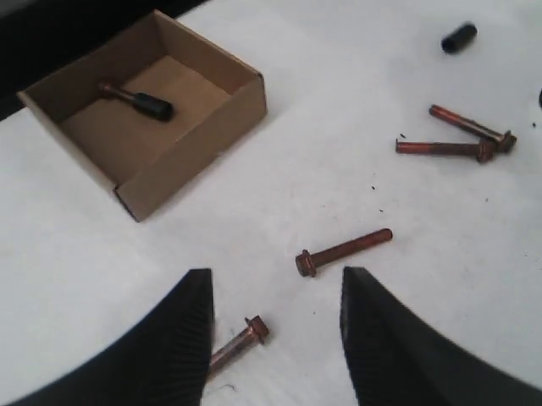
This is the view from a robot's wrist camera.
Straight-line distance, pixel (16, 293) to the bolt near (240, 341): 173 mm.
The distance between the lens and pixel (246, 134) is 364 mm.
From the viewpoint of this photo, the bolt near (240, 341) is 259 mm away.
The actual distance between pixel (295, 293) and pixel (77, 74) is close to 274 mm.
Comparing pixel (16, 293) and pixel (77, 74), the more distant object is pixel (77, 74).
The segment joining pixel (482, 150) and pixel (99, 203) has a length of 304 mm.
The camera's distance to pixel (295, 293) comes out to 286 mm.
